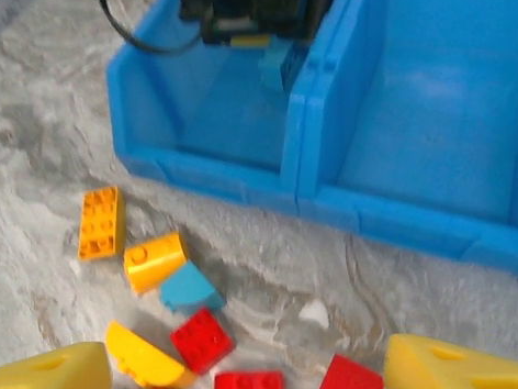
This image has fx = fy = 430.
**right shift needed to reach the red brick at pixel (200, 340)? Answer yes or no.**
No

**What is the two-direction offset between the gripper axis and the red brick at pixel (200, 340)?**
Left: 0.028 meters, down: 0.137 meters

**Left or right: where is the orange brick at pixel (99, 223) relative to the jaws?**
Left

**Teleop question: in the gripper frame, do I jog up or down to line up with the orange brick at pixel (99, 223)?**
Down

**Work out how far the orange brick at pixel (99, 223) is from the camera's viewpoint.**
About 0.352 meters

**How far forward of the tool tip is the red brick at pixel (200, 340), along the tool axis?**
About 0.149 meters

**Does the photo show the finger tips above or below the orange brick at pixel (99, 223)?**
Below

